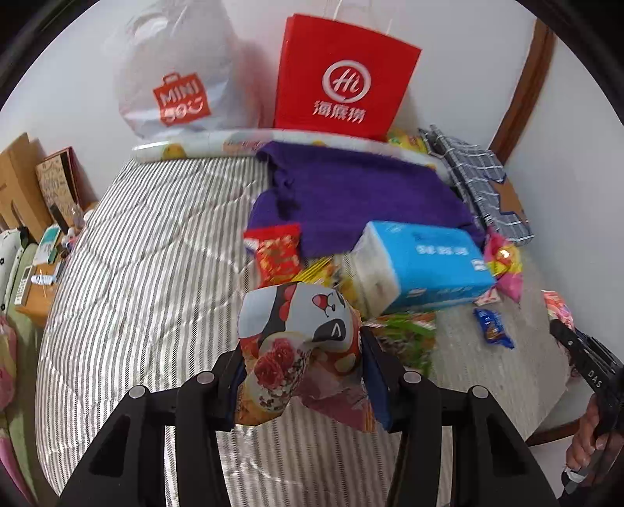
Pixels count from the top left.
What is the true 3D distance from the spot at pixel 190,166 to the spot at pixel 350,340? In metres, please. 0.385
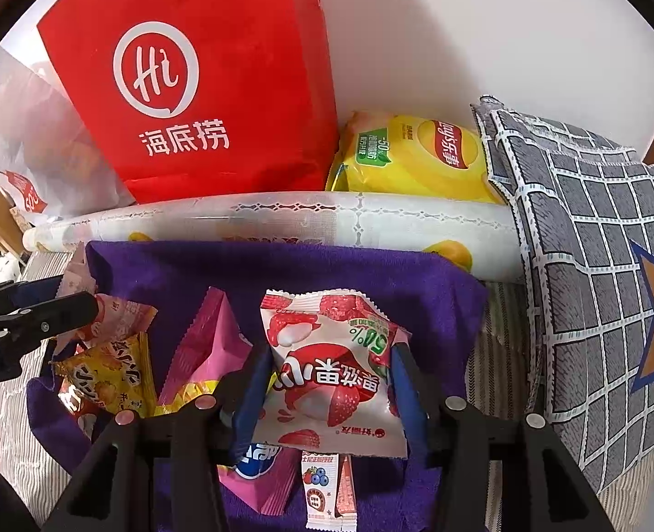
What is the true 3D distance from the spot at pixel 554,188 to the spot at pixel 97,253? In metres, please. 0.388
